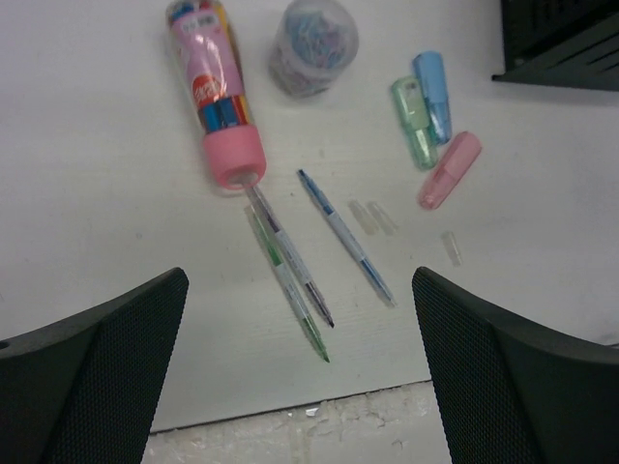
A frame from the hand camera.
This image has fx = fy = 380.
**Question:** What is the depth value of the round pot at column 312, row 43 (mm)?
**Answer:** 273 mm.

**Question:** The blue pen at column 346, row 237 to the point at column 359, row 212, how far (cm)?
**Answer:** 2.6 cm.

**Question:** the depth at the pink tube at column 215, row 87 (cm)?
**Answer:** 26.2 cm.

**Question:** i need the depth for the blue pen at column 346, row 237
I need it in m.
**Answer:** 0.324 m.

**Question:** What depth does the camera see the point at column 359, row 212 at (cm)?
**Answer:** 33.1 cm.

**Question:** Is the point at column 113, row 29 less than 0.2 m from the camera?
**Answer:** No.

